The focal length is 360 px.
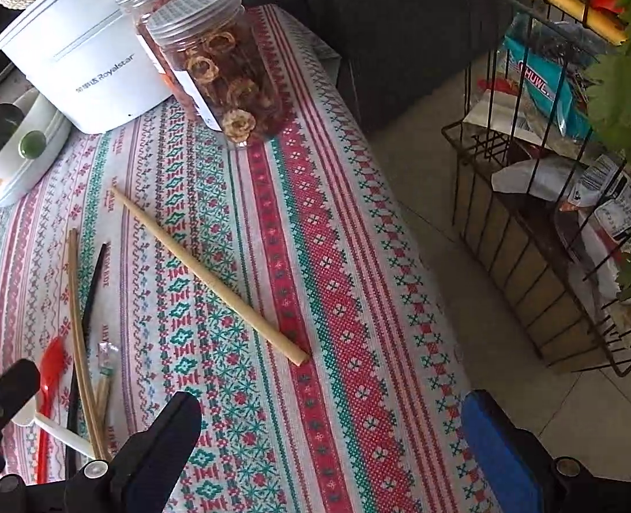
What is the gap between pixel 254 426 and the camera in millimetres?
162

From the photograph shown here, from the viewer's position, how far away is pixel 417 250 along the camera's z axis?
0.201 metres

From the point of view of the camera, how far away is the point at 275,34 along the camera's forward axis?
327mm

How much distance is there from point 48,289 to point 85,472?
25.9 cm

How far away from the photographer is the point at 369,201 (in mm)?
206

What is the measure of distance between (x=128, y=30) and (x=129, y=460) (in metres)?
0.299

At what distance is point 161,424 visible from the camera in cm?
8.3

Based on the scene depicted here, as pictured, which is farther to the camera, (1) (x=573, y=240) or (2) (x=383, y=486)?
(1) (x=573, y=240)

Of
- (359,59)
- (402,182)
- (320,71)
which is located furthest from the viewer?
(402,182)

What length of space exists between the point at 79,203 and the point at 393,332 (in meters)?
0.297

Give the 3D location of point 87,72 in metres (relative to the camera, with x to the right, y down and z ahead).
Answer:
(-0.196, -0.164, 0.231)

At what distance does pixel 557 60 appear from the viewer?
0.159m

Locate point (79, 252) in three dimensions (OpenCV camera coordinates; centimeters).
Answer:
(-19.8, -0.9, 25.1)

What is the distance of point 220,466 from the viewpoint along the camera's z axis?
0.509ft

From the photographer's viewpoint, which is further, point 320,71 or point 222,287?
point 320,71

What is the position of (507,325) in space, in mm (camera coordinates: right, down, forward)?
(263, 89, 430)

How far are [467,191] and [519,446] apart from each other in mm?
348

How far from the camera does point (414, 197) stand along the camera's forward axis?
55.3 centimetres

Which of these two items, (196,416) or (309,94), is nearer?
(196,416)

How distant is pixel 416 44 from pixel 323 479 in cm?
63.1

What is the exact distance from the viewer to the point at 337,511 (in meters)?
0.130

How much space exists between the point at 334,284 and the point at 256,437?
3.48 inches

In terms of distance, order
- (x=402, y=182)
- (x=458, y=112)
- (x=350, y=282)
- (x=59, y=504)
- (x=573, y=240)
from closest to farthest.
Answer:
(x=59, y=504)
(x=350, y=282)
(x=573, y=240)
(x=402, y=182)
(x=458, y=112)
